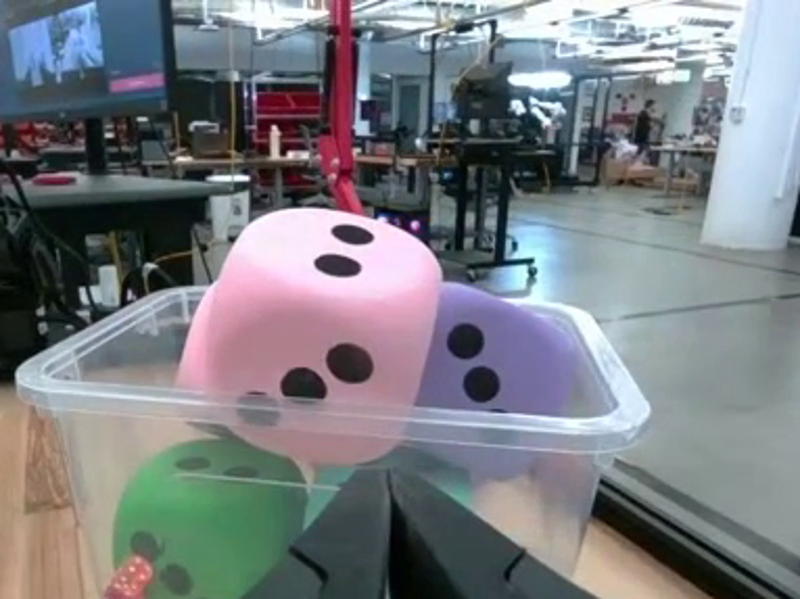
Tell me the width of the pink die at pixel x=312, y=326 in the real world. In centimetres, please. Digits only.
8.5
